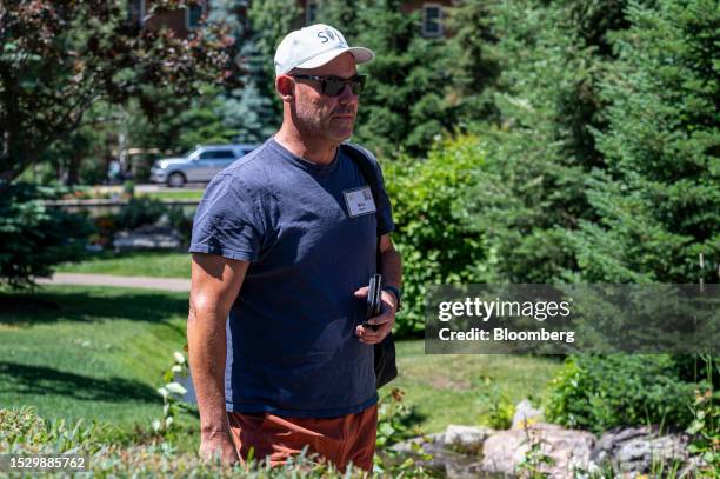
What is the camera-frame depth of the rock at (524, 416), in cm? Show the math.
Edges: (513, 414), (542, 414)
Actual size parallel to the image plane ≈ 23.8 cm
Size in the image = 542 - 513 = 29 px
Focal length ≈ 1120 px
Depth = focal length × actual size / size in the image = 1120 × 23.8 / 29 = 919.2 cm
